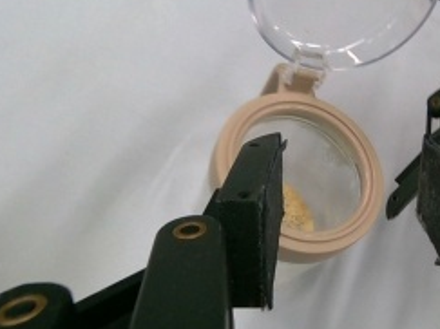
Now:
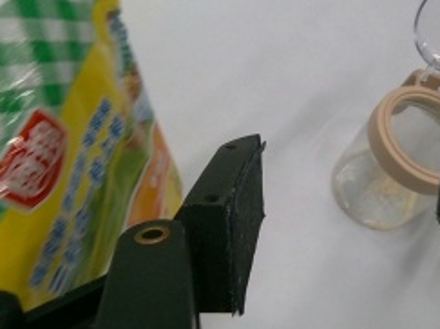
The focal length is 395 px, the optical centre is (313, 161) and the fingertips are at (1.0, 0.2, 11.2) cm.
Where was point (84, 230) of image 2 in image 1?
out of view
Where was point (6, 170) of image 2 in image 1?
out of view
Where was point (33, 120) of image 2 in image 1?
out of view
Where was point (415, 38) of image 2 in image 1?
[256, 23]
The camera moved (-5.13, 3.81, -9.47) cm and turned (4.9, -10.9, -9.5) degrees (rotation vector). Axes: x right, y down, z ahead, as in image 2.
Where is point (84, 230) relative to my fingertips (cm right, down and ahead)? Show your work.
Same point in image 1: out of view, so can't triangulate
Estimated depth ≈ 12.6 cm
Right of the camera = (x - centre x) × depth / focal length = (84 - 313) × 12.6 / 395 = -7.3 cm
Down from the camera = (y - centre y) × depth / focal length = (230 - 161) × 12.6 / 395 = 2.2 cm
From the fingertips = (right, down, depth) - fingertips = (-7.3, 2.2, 12.6) - (1.0, 0.2, 11.2) = (-8.3, 2.0, 1.4) cm
Is that point where the fingertips would close? no
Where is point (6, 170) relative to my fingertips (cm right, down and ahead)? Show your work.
Same point in image 1: out of view, so can't triangulate
Estimated depth ≈ 9.6 cm
Right of the camera = (x - centre x) × depth / focal length = (6 - 313) × 9.6 / 395 = -7.5 cm
Down from the camera = (y - centre y) × depth / focal length = (170 - 161) × 9.6 / 395 = 0.2 cm
From the fingertips = (right, down, depth) - fingertips = (-7.5, 0.2, 9.6) - (1.0, 0.2, 11.2) = (-8.5, 0.0, -1.6) cm
Is that point where the fingertips would close? no
